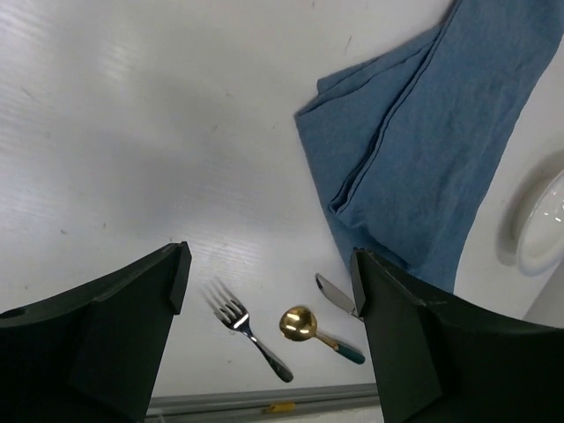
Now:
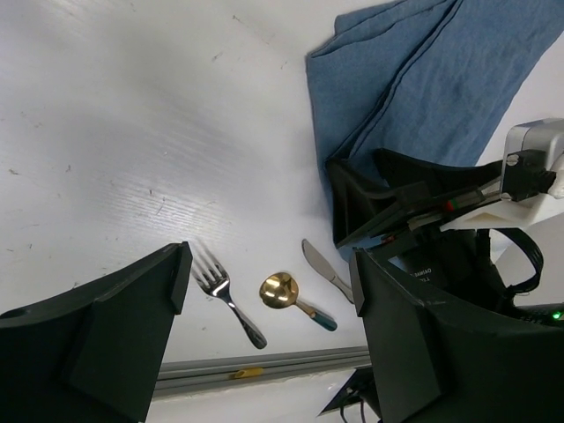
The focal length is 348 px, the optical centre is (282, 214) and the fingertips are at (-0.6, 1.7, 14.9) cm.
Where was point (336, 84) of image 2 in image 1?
[324, 134]
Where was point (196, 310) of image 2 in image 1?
[220, 344]
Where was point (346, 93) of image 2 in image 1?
[336, 141]
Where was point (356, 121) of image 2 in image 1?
[351, 163]
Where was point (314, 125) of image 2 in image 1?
[311, 172]
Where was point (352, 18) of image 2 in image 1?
[332, 80]
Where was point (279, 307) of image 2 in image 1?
[301, 340]
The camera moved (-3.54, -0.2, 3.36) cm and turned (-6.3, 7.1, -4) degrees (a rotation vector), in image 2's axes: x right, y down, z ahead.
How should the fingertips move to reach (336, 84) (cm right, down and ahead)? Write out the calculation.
Match in image 1: (324, 134)
Lens distortion: small
Without the rotation = (324, 134) rotated by (6.3, -7.1, 4) degrees = (288, 95)
Shift in x = 288 - 336 = -48 px
Pixels from centre = 288 - 282 = 6 px
Depth = (focal length * move right - pixels from centre * move ahead) / shift = (348 * (-3.54) - 6 * 3.36) / (-48) = (-1231.92 - 20.16) / (-48) = -1252.08 / (-48) = 26.1 cm
Right of the camera = (x - centre x) * depth / focal length = (336 - 282) * 26.1 / 348 = 4.0 cm
Down from the camera = (y - centre y) * depth / focal length = (84 - 214) * 26.1 / 348 = -9.8 cm
Offset = (right, down, depth) - fingertips = (4.0, -9.8, 26.1) - (-0.6, 1.7, 14.9) = (4.6, -11.5, 11.2) cm
Is that point where the fingertips would close? no
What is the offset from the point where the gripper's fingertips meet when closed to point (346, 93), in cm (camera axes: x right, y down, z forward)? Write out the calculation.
Match in image 1: (336, 141)
Lens distortion: small
Without the rotation = (336, 141) rotated by (6.3, -7.1, 4) degrees = (300, 104)
Shift in x = 300 - 346 = -46 px
Pixels from centre = 300 - 282 = 18 px
Depth = (focal length * move right - pixels from centre * move ahead) / shift = (348 * (-3.54) - 18 * 3.36) / (-46) = (-1231.92 - 60.48) / (-46) = -1292.4 / (-46) = 28.1 cm
Right of the camera = (x - centre x) * depth / focal length = (346 - 282) * 28.1 / 348 = 5.2 cm
Down from the camera = (y - centre y) * depth / focal length = (93 - 214) * 28.1 / 348 = -9.8 cm
Offset = (right, down, depth) - fingertips = (5.2, -9.8, 28.1) - (-0.6, 1.7, 14.9) = (5.8, -11.5, 13.2) cm
Is that point where the fingertips would close? no
